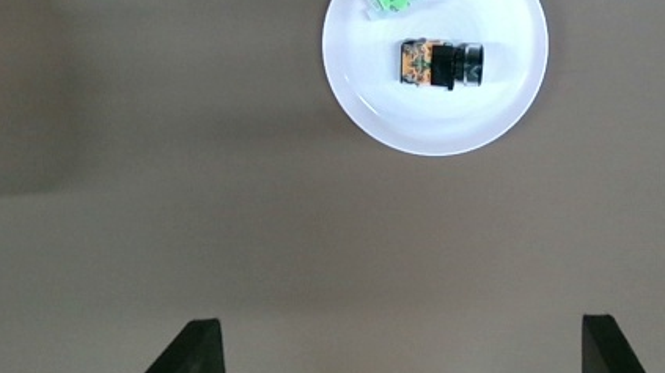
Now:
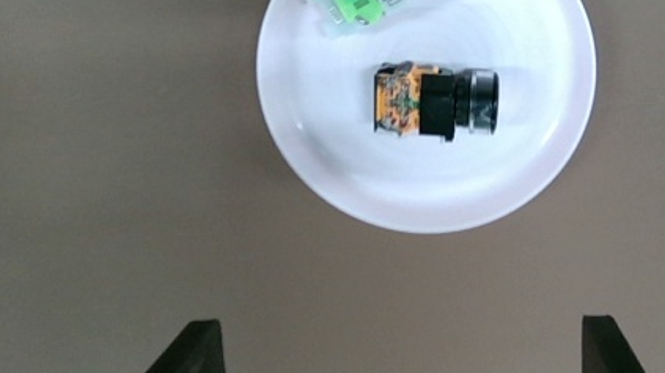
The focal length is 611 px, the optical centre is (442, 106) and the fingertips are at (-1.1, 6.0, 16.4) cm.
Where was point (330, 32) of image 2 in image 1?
[372, 17]
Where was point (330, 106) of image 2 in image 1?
[371, 67]
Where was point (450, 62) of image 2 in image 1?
[451, 38]
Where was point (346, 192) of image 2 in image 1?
[380, 127]
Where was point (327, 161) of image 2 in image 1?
[367, 105]
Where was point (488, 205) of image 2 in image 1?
[476, 136]
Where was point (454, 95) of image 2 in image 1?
[453, 59]
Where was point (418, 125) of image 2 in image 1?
[430, 79]
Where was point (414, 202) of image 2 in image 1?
[426, 134]
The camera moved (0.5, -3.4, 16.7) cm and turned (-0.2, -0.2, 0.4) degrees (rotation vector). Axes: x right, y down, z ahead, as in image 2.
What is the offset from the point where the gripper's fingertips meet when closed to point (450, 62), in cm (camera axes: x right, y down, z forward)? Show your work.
Match in image 1: (451, 38)
Lens distortion: small
With the camera's turn undone = (451, 38) rotated by (0.2, 0.2, -0.4) degrees = (453, 36)
Disparity in y = 36 − 62 = -26 px
Pixels from centre = 36 − 106 = -70 px
Depth = (focal length × move down − pixels from centre × move ahead) / disparity = (611 × (-3.4) − (-70) × 16.7) / (-26) = (-2077.4 − (-1169)) / (-26) = -908.4 / (-26) = 34.9 cm
Right of the camera = (x − centre x) × depth / focal length = (450 − 442) × 34.9 / 611 = 0.5 cm
Down from the camera = (y − centre y) × depth / focal length = (62 − 106) × 34.9 / 611 = -2.5 cm
Offset = (right, down, depth) − fingertips = (0.5, -2.5, 34.9) − (-1.1, 6.0, 16.4) = (1.6, -8.5, 18.5) cm
If I closed now, would that point be between the fingertips? no
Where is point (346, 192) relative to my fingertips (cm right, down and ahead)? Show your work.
Match in image 1: (380, 127)
Lens distortion: small
With the camera's turn undone = (380, 127) rotated by (0.2, 0.2, -0.4) degrees = (382, 125)
Disparity in y = 125 − 192 = -67 px
Pixels from centre = 125 − 106 = 19 px
Depth = (focal length × move down − pixels from centre × move ahead) / disparity = (611 × (-3.4) − 19 × 16.7) / (-67) = (-2077.4 − 317.3) / (-67) = -2394.7 / (-67) = 35.7 cm
Right of the camera = (x − centre x) × depth / focal length = (346 − 442) × 35.7 / 611 = -5.6 cm
Down from the camera = (y − centre y) × depth / focal length = (192 − 106) × 35.7 / 611 = 5.0 cm
Offset = (right, down, depth) − fingertips = (-5.6, 5.0, 35.7) − (-1.1, 6.0, 16.4) = (-4.5, -1.0, 19.3) cm
If I closed now, would that point be between the fingertips? no
